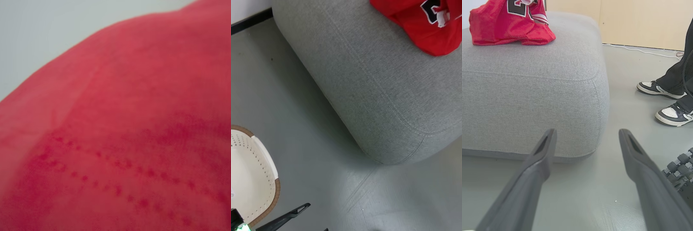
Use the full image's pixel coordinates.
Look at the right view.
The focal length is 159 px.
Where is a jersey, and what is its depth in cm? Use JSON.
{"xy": [510, 22], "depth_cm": 34.9}
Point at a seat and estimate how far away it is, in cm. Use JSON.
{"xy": [497, 90], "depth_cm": 32.2}
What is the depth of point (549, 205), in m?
0.423
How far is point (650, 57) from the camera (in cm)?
160.4
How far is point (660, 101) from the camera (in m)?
0.939
